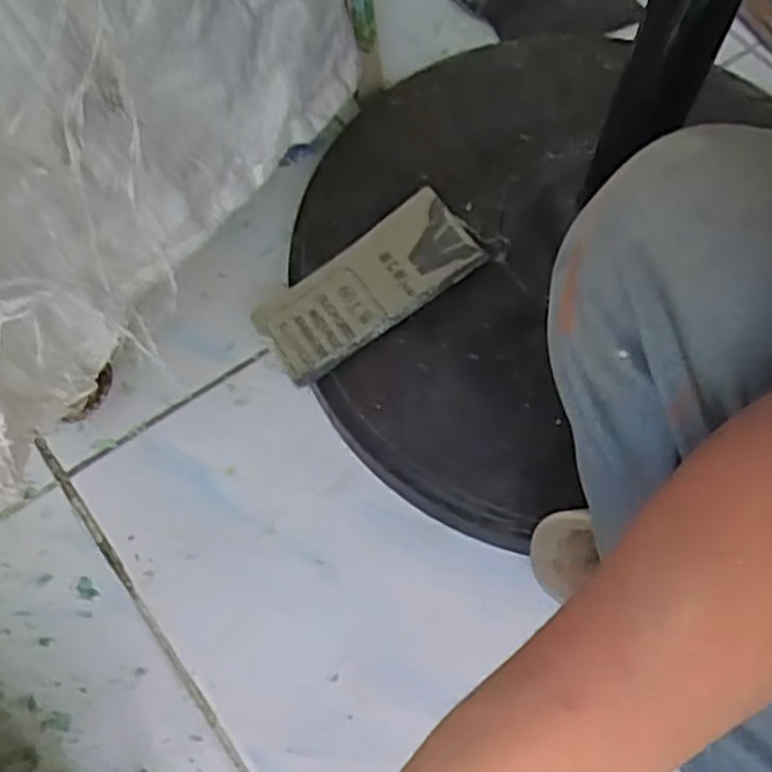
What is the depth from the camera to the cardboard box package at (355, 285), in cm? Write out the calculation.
Opposite edges: (276, 357), (464, 221)
Physical size parallel to the image plane ≈ 14.4 cm
Size in pixels = √((464 − 276)² + (357 − 221)²) = 232 px
Focal length ≈ 750 px
Depth = focal length × physical size ÷ size in pixels = 750 × 14.4 ÷ 232 = 46.6 cm
